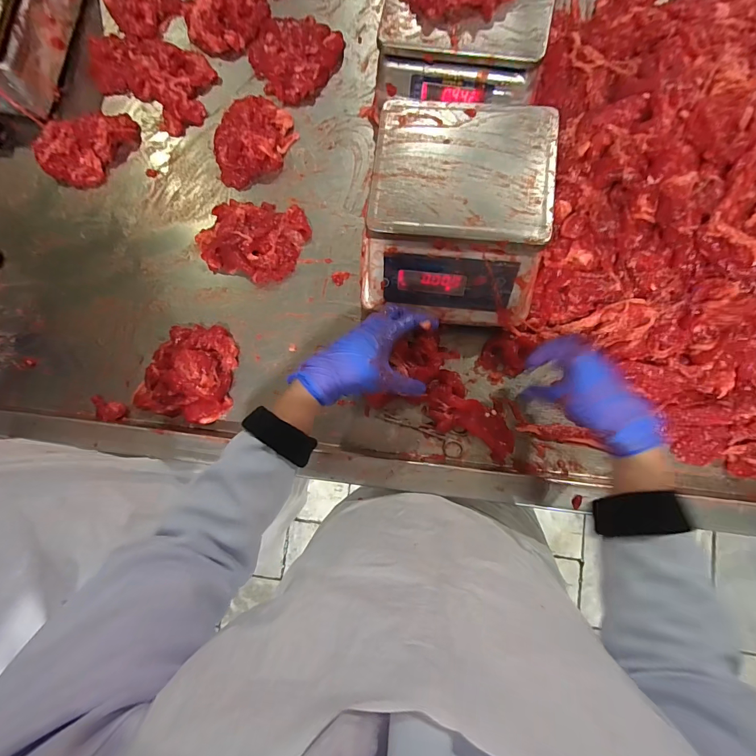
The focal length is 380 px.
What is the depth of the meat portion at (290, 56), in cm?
62.4
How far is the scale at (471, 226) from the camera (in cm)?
47.9
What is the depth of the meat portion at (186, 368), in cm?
56.1
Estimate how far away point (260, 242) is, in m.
0.554
